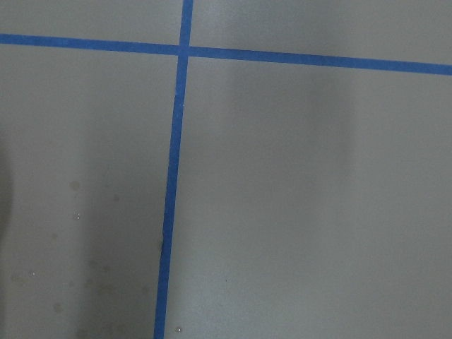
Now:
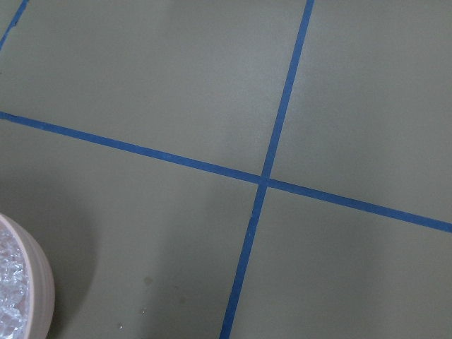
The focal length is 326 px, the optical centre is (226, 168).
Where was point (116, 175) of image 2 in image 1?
[8, 76]
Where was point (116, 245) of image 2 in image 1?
[30, 155]
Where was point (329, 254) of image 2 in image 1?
[268, 119]
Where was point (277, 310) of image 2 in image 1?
[219, 188]
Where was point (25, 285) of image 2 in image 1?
out of view
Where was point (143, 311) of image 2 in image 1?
[77, 217]
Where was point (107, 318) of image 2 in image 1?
[40, 232]
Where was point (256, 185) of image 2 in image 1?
[175, 56]
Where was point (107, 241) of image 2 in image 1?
[18, 153]
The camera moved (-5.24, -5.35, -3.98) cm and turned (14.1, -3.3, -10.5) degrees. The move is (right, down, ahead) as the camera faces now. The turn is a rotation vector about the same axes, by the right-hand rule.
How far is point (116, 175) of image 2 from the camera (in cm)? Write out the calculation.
In image 1: (8, 76)
Lens distortion: small
Without the rotation = (8, 76) rotated by (-14.1, 3.3, 10.5) degrees = (55, 127)
Disparity in x = 55 - 116 = -61 px
Pixels from centre = 55 - 226 = -171 px
Depth = (focal length * move right - pixels from centre * move ahead) / disparity = (326 * (-5.24) - (-171) * (-3.98)) / (-61) = (-1708.24 - 680.58) / (-61) = -2388.82 / (-61) = 39.2 cm
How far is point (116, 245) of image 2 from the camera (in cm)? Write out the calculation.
In image 1: (30, 155)
Lens distortion: small
Without the rotation = (30, 155) rotated by (-14.1, 3.3, 10.5) degrees = (52, 201)
Disparity in x = 52 - 116 = -64 px
Pixels from centre = 52 - 226 = -174 px
Depth = (focal length * move right - pixels from centre * move ahead) / disparity = (326 * (-5.24) - (-174) * (-3.98)) / (-64) = (-1708.24 - 692.52) / (-64) = -2400.76 / (-64) = 37.5 cm
